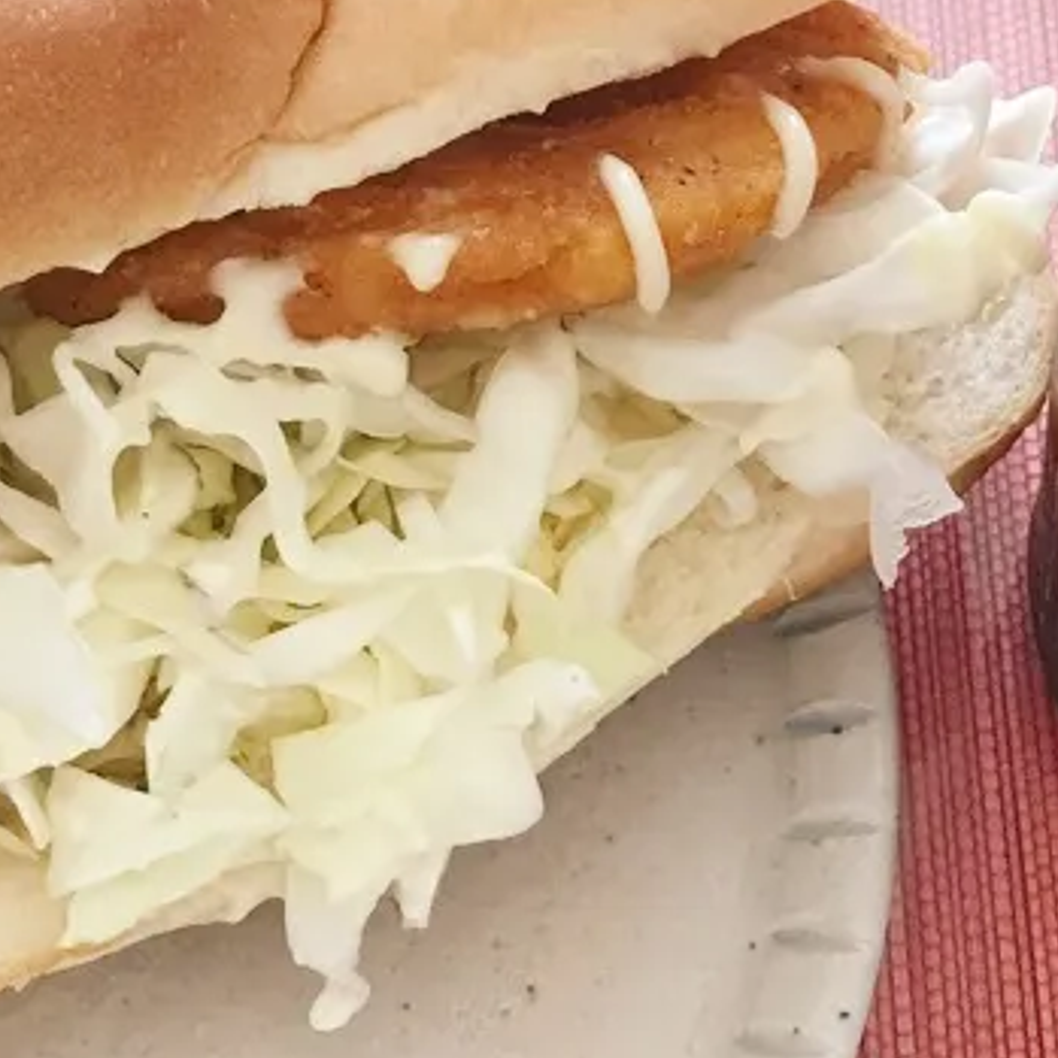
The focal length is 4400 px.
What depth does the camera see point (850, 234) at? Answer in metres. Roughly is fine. 0.40 m
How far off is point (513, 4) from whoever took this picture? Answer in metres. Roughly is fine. 0.38 m
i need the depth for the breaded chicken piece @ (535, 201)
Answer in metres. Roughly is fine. 0.39 m
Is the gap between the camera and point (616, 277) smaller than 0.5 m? Yes
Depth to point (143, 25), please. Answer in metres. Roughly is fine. 0.38 m
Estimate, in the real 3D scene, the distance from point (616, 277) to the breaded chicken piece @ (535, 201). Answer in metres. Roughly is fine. 0.01 m
